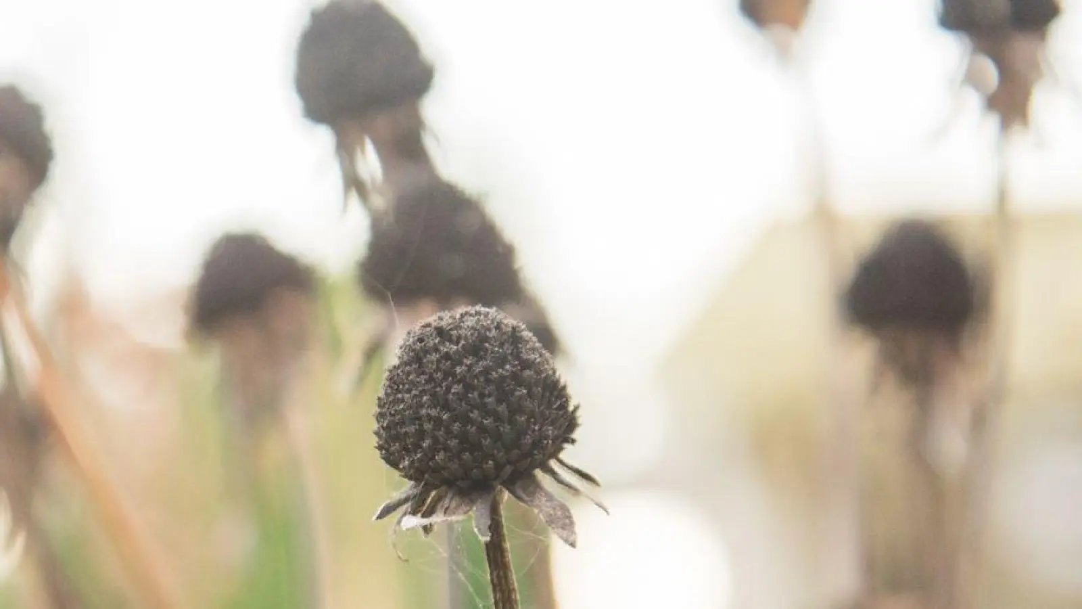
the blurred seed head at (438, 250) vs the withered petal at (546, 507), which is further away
The blurred seed head.
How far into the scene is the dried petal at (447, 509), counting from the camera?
4.3 in.
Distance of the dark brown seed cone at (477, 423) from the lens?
4.4 in.
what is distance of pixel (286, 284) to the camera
6.0 in.
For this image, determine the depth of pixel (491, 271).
5.8 in.
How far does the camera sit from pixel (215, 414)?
6.1 in.
